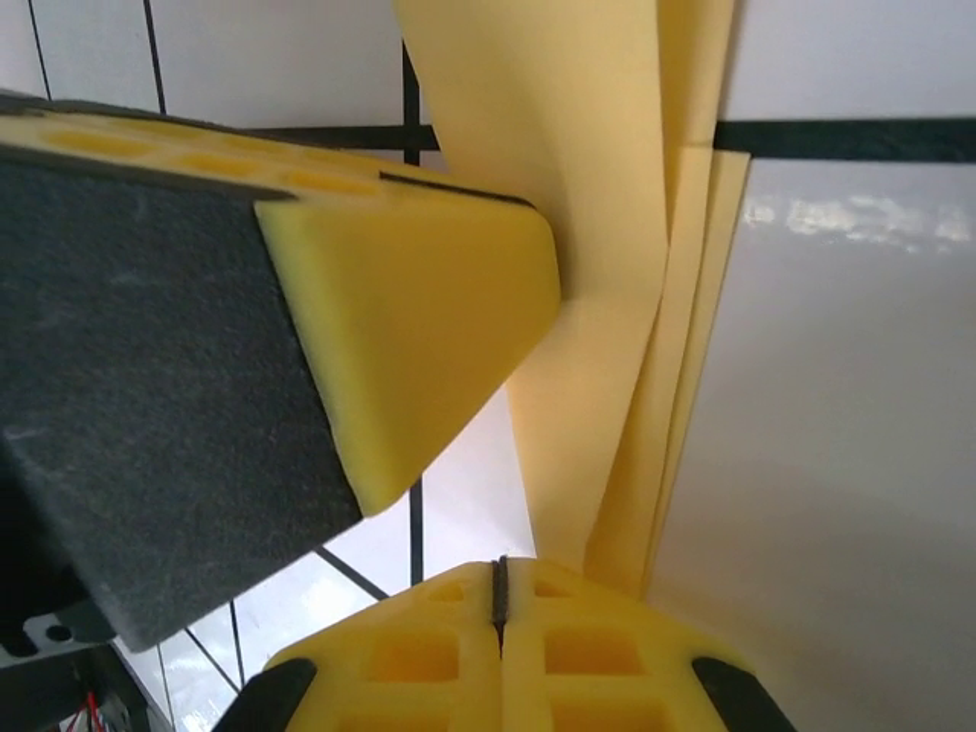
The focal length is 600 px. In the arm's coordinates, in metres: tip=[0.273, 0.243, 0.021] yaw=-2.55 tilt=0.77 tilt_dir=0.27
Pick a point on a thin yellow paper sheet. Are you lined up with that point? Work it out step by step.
Thin yellow paper sheet: at (540, 87)
Going straight down, the gripper lands at: (542, 566)
Error right in the picture ≈ 0.003 m
Error up in the picture ≈ 0.073 m
Picture right, in the arm's axes = (cos(yaw), sin(yaw)) = (cos(-2.55), sin(-2.55)) = (-0.830, -0.558)
Picture up, in the arm's axes = (-sin(yaw), cos(yaw)) = (0.558, -0.830)
Move = error right · picture right + error up · picture up = 0.003 · (-0.830, -0.558) + 0.073 · (0.558, -0.830) = (0.038, -0.062) m
Goal = tip + move = (0.273, 0.243) + (0.038, -0.062) = (0.311, 0.181) m
Length of the move = √(0.038² + (-0.062)²) = 0.073 m
Lined up (within 0.02 m)? 0.073 ≥ 0.02, so no
